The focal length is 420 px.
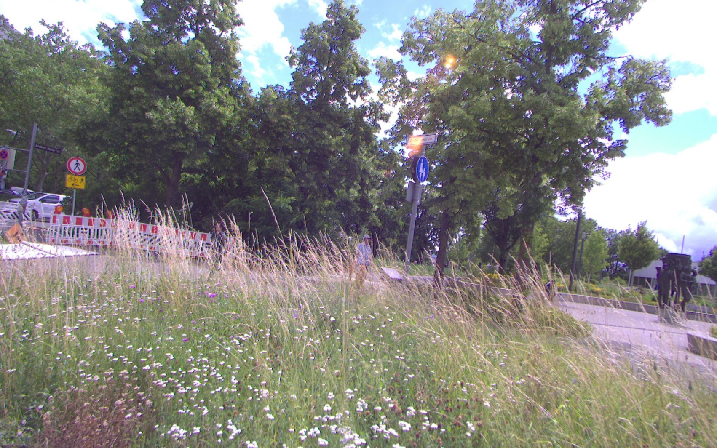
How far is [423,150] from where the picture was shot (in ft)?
22.2

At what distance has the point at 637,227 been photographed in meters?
32.0

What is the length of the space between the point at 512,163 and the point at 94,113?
17.5 meters

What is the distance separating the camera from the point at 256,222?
1894 centimetres

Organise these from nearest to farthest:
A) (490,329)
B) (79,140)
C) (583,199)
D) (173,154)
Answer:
1. (490,329)
2. (583,199)
3. (79,140)
4. (173,154)

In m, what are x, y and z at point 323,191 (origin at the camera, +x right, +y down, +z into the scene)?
(-1.54, -1.35, 18.11)

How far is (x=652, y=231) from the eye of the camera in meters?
31.4

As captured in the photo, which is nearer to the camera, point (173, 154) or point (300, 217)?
point (300, 217)

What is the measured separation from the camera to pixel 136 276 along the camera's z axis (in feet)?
16.4

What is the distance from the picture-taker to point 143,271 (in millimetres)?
4960

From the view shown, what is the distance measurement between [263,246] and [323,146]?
4905 millimetres

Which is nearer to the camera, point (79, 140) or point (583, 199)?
point (583, 199)

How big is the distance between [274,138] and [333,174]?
289cm

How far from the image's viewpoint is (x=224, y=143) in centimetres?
1701

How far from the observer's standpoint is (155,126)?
47.1 feet

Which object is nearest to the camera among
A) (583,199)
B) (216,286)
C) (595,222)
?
(216,286)

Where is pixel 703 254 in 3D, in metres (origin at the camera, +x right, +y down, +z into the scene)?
(26.90, 2.35, 32.59)

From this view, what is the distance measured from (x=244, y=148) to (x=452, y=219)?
975 cm

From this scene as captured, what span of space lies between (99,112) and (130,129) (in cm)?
382

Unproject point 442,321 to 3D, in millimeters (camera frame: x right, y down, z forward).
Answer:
(1228, 1363, 6025)

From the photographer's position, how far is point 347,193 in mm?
20941

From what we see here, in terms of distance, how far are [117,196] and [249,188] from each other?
714cm
